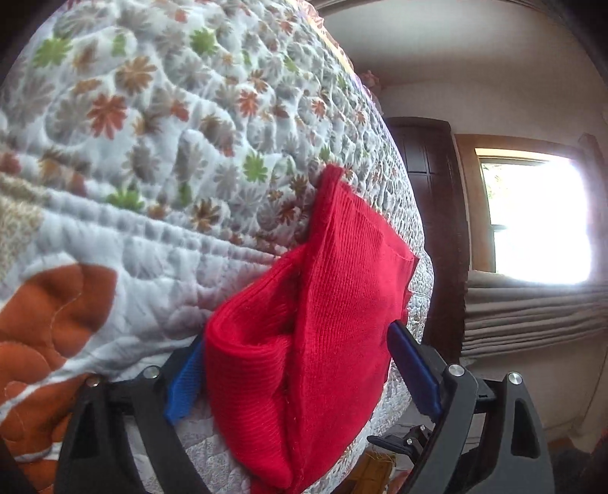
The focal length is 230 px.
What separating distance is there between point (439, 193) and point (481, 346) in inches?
38.56

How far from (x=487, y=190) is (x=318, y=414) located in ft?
5.914

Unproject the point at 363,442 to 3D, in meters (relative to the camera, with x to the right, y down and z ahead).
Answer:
(0.129, 0.401, 0.380)

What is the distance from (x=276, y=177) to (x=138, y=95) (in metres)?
0.074

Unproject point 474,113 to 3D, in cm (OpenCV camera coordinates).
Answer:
(131.8, -112.6, 116.9)

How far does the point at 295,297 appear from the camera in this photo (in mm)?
126

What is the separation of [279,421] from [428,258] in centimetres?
89.1

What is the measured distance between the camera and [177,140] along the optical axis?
6.1cm

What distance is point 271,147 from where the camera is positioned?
3.92 inches

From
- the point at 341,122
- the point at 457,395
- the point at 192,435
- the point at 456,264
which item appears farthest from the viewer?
the point at 456,264

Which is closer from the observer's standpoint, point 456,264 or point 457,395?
point 457,395

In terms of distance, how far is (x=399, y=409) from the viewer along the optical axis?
0.714 metres

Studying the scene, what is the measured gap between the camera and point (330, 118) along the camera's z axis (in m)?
0.133

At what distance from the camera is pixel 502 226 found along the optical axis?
1178 mm

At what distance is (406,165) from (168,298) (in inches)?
60.36

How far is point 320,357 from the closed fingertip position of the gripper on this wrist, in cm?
3.3

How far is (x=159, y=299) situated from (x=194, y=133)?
5.8 cm

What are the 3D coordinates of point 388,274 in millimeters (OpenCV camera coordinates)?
(94, 18, 248)

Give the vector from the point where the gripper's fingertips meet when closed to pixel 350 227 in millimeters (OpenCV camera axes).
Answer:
(33, -57, 30)

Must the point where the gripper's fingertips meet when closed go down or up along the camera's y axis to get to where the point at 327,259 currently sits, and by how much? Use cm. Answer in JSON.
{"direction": "up", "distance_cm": 3.4}

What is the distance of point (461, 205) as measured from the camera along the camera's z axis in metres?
1.205

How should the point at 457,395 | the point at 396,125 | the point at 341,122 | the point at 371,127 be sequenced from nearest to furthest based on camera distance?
the point at 457,395
the point at 341,122
the point at 371,127
the point at 396,125

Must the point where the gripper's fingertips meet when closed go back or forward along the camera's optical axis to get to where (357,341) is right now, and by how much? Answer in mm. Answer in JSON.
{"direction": "forward", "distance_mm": 61}

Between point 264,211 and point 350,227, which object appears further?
point 350,227

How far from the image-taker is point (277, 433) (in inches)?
4.10

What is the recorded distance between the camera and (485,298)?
40.68 inches

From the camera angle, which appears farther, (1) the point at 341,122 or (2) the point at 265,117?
(1) the point at 341,122
